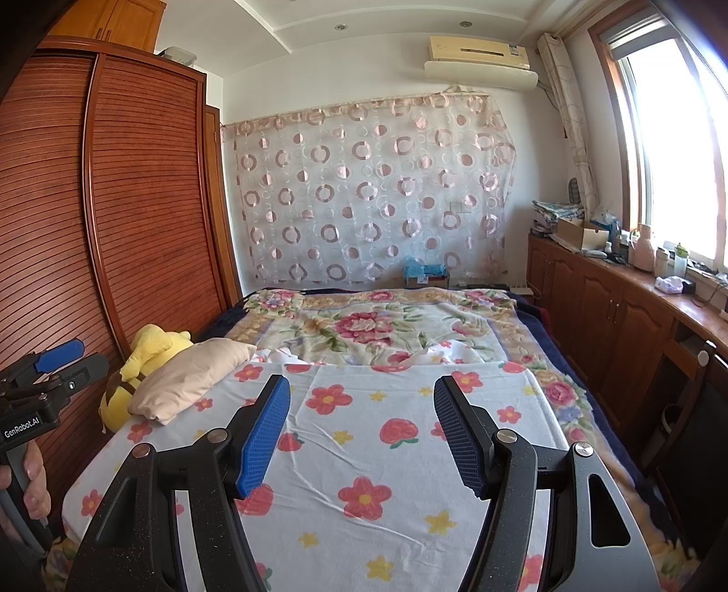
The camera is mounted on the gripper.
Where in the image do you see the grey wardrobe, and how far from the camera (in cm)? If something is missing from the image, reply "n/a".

n/a

Now find how far the slatted wooden wardrobe at 150,191 is from pixel 425,298. If something is missing from the image, reply "n/a".

around 136.3 centimeters

I'd like the distance from the camera to pixel 523,219.

around 181.9 centimeters

At what distance from the camera does pixel 412,148 appear?

around 175.2 centimeters

